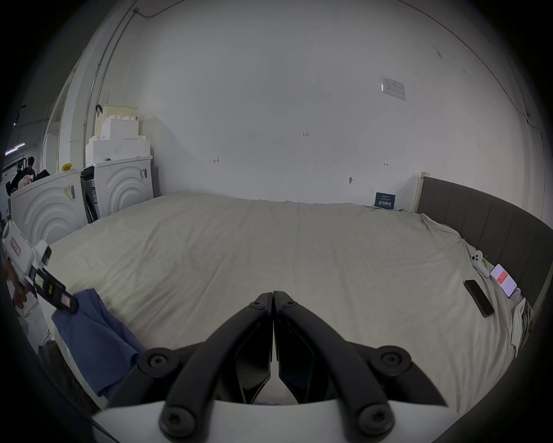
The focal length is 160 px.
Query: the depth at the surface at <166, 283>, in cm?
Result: 29.6 centimeters.
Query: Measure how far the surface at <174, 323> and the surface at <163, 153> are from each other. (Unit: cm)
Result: 144.8 centimeters.
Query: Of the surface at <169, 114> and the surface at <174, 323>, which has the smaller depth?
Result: The surface at <174, 323>.
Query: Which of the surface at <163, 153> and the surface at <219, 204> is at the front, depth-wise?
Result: The surface at <219, 204>.
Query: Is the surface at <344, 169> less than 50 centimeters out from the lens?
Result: No.
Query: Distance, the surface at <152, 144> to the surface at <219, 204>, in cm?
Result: 103.0 centimeters.
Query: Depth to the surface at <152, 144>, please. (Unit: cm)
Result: 110.8 centimeters.
